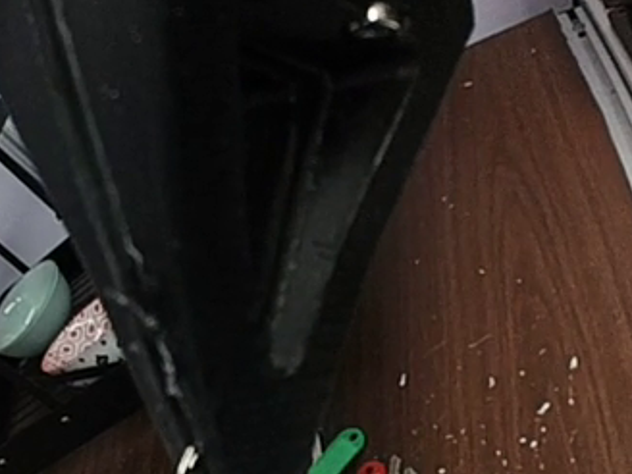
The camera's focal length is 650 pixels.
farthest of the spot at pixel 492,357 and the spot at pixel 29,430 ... The spot at pixel 29,430.
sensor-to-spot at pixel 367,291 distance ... 49.8 centimeters.
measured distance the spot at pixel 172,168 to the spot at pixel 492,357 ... 36.7 centimeters.
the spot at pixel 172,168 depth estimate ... 6.2 centimeters.
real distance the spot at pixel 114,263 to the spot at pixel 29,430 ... 52.5 centimeters.
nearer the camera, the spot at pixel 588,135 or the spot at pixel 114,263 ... The spot at pixel 114,263.
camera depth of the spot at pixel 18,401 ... 65.0 centimeters.
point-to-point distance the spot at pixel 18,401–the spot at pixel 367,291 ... 42.3 centimeters.
